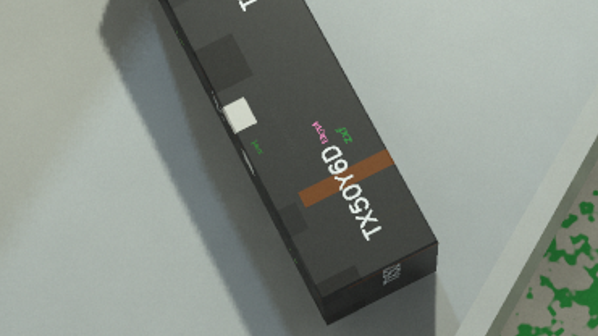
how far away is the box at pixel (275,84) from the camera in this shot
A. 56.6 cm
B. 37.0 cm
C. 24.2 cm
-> A
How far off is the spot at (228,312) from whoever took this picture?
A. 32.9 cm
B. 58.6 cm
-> B
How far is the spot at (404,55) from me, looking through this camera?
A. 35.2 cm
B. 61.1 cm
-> B
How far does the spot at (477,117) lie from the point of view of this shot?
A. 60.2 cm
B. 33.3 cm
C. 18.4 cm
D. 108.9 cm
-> A
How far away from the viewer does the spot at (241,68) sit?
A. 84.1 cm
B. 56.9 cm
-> B
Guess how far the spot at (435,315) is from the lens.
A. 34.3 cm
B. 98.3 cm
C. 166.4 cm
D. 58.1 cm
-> D
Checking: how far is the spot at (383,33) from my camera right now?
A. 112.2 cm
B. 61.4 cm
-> B
